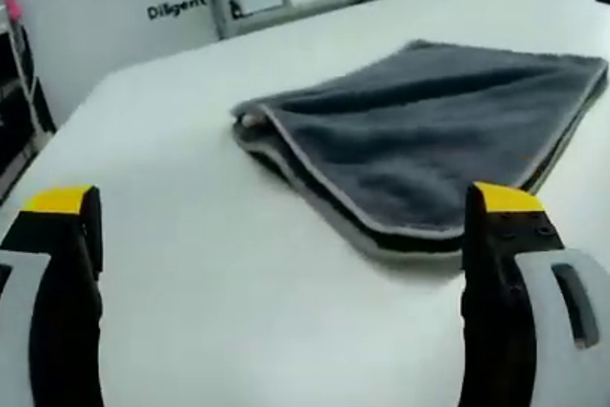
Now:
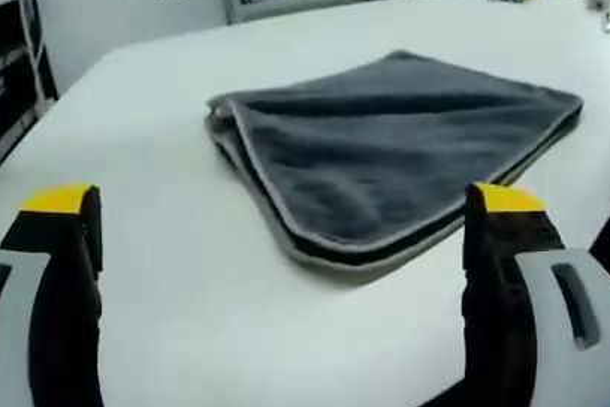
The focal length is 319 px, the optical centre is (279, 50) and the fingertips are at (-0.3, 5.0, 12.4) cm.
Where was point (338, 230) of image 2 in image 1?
[425, 219]
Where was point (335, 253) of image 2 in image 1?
[432, 242]
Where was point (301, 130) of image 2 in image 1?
[345, 126]
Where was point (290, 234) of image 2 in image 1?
[371, 232]
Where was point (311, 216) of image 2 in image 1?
[391, 210]
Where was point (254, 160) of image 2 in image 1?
[307, 163]
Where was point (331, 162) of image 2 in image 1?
[386, 153]
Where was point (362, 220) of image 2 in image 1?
[442, 206]
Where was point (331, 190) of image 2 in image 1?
[401, 181]
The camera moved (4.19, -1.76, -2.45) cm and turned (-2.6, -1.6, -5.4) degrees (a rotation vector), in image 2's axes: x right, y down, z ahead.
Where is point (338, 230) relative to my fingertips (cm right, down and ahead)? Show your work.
Same point in image 1: (425, 219)
Lens distortion: too large to triangulate
Depth ~ 18.3 cm
Right of the camera ~ 3.8 cm
Down from the camera ~ 11.8 cm
From the fingertips = (right, down, depth) - fingertips = (3.8, 11.8, 18.3) - (-0.3, 5.0, 12.4) = (4.1, 6.8, 5.9) cm
Between the fingers? no
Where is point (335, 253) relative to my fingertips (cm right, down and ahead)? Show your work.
Same point in image 1: (432, 242)
Lens distortion: too large to triangulate
Depth ~ 15.9 cm
Right of the camera ~ 3.3 cm
Down from the camera ~ 12.0 cm
From the fingertips = (right, down, depth) - fingertips = (3.3, 12.0, 15.9) - (-0.3, 5.0, 12.4) = (3.6, 7.0, 3.5) cm
Between the fingers? no
